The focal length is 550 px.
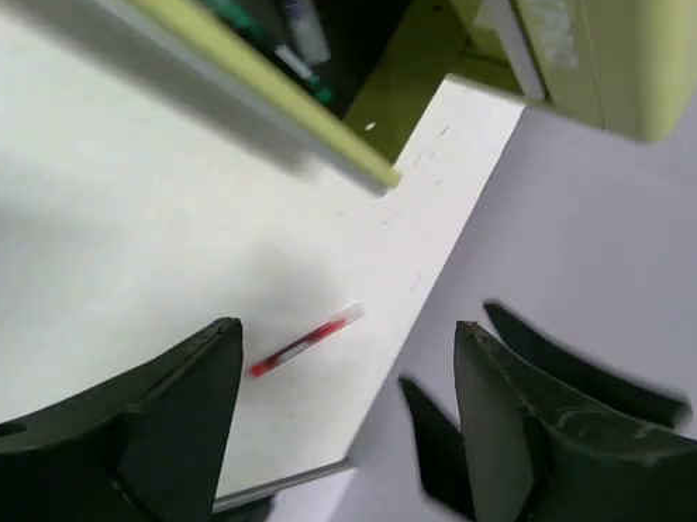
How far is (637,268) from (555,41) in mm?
463

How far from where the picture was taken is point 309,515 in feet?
2.32

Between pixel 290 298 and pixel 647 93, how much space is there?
302 millimetres

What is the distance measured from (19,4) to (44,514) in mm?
231

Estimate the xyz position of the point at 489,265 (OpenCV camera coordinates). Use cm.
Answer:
(18.4, 0.5, 71.6)

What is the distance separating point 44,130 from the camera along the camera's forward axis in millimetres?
254

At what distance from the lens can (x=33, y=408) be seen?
1.026ft

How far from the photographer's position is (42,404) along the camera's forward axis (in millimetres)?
317

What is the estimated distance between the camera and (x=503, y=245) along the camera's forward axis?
71.2 cm

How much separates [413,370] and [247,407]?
1.027 ft

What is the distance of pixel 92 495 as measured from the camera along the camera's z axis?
0.07m

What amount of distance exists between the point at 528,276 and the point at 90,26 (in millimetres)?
573

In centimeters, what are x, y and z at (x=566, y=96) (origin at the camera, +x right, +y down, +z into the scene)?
(12.3, -9.3, 30.7)

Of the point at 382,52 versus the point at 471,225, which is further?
the point at 471,225

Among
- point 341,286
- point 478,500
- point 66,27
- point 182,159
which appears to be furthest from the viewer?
point 341,286

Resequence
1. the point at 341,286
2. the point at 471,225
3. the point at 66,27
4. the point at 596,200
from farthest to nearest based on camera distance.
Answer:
1. the point at 471,225
2. the point at 596,200
3. the point at 341,286
4. the point at 66,27

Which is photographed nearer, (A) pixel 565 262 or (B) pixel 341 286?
(B) pixel 341 286

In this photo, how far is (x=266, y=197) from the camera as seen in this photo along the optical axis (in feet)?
1.27

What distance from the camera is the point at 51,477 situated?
0.06 m

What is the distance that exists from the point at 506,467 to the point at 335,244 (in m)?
0.39

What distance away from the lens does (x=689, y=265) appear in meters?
0.61

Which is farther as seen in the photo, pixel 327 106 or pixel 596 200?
pixel 596 200

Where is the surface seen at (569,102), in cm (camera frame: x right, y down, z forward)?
(12.6, -9.1, 31.2)
